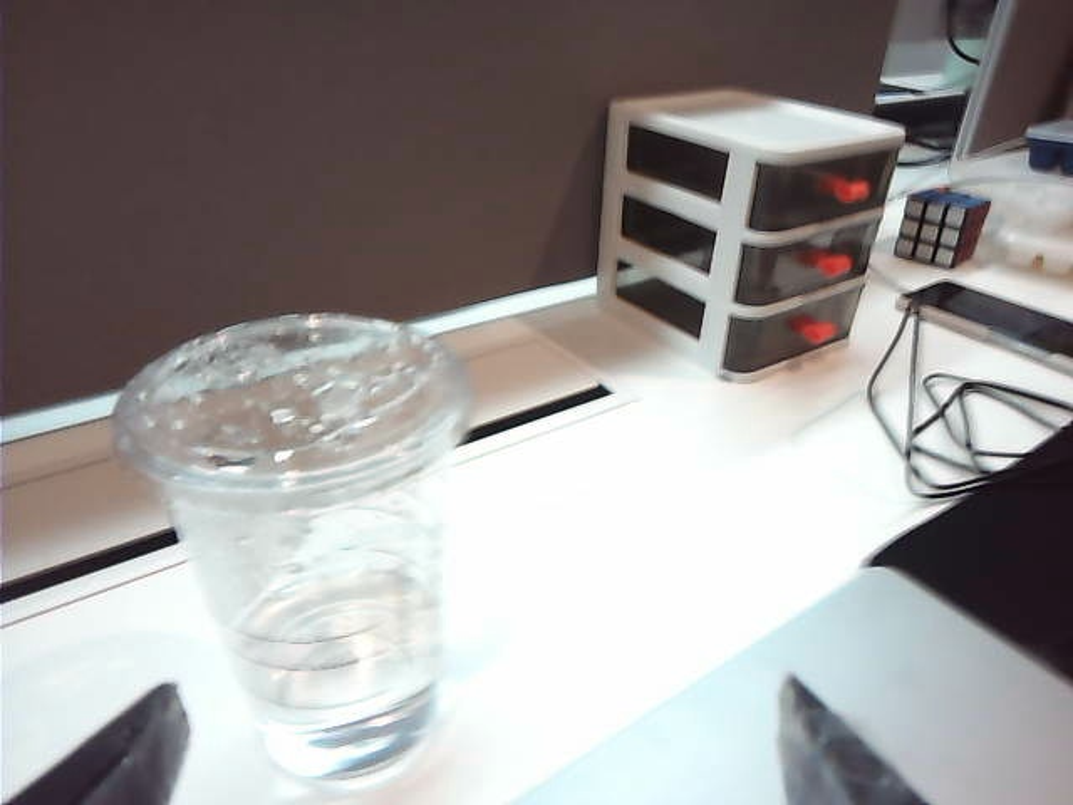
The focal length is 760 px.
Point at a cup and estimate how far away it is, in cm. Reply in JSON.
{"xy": [292, 436], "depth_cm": 19.7}
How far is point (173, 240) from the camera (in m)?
0.43
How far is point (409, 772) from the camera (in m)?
0.27
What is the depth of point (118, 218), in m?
0.41
